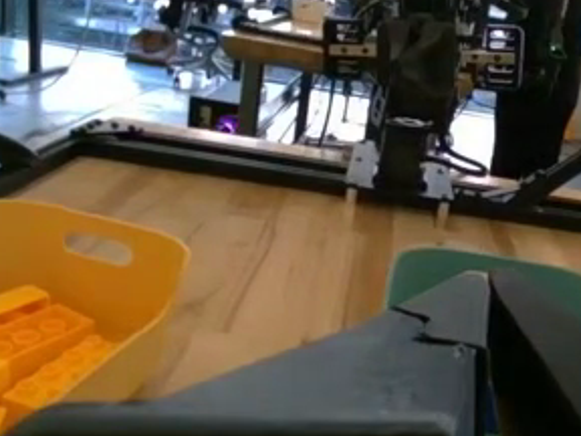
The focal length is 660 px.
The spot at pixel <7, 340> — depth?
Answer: about 38.9cm
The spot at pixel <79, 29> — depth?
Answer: about 441.3cm
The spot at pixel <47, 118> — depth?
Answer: about 359.2cm
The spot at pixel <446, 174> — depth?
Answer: about 75.9cm
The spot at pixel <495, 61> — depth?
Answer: about 57.6cm
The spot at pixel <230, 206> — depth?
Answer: about 70.0cm
